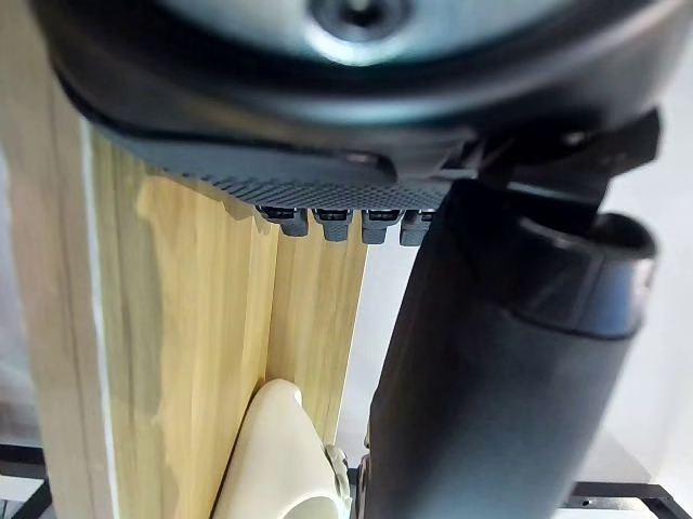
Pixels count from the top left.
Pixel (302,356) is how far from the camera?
27 cm
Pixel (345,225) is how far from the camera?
13 cm
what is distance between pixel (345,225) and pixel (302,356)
17 cm
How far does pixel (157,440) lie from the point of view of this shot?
10 cm
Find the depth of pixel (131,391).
8 cm
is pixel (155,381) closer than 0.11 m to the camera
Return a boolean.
true
